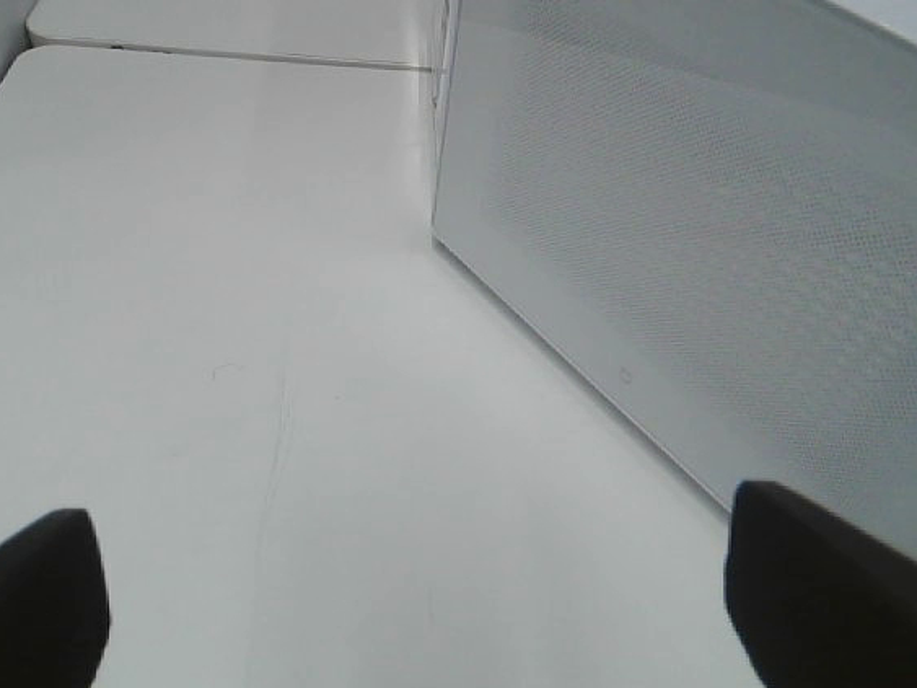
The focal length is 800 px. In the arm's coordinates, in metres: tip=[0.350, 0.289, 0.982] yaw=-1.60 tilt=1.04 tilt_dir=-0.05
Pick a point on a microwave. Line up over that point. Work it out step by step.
Microwave: pixel (717, 245)
Going straight down, the gripper lands: below the picture
Error right in the picture ≈ 0.137 m
Error up in the picture ≈ 0.207 m
Picture right, in the arm's axes = (cos(yaw), sin(yaw)) = (cos(-1.60), sin(-1.60)) = (-0.029, -1.000)
Picture up, in the arm's axes = (-sin(yaw), cos(yaw)) = (1.000, -0.029)
Move = error right × picture right + error up × picture up = 0.137 × (-0.029, -1.000) + 0.207 × (1.000, -0.029) = (0.203, -0.143) m
New position = tip + move = (0.350, 0.289) + (0.203, -0.143) = (0.553, 0.146) m
Distance to move = √(0.203² + (-0.143)²) = 0.248 m
Lined up to begin with (within 0.02 m)? 0.248 ≥ 0.02, so no
